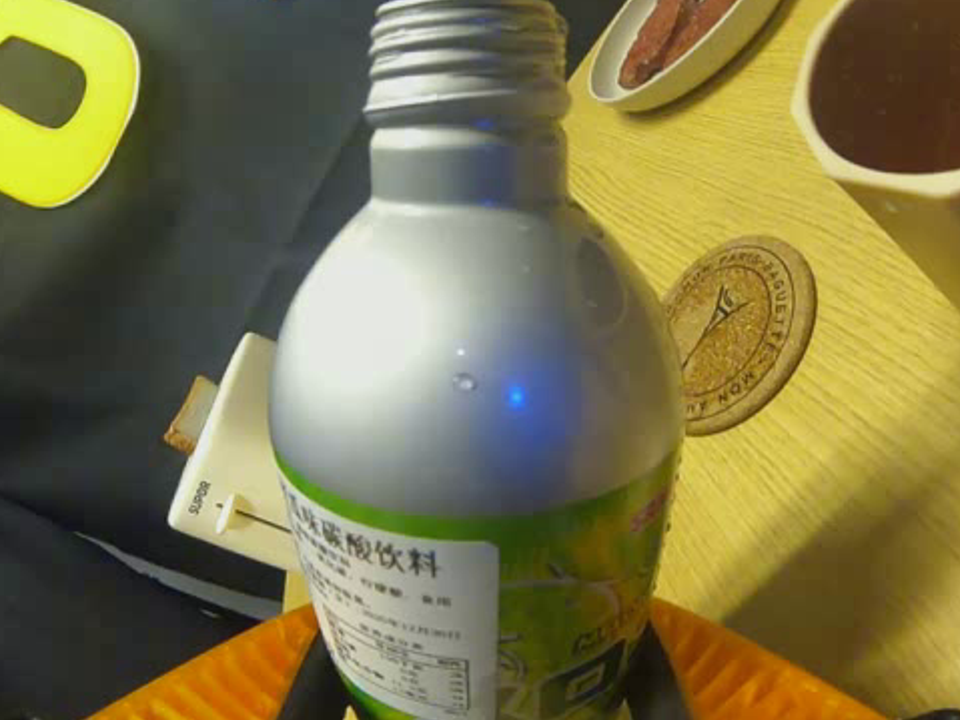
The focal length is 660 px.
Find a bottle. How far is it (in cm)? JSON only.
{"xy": [473, 349], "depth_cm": 7.7}
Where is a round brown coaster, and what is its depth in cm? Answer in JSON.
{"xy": [740, 305], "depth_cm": 26.3}
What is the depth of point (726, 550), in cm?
20.3
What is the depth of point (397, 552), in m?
0.082
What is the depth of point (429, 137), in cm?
8.0
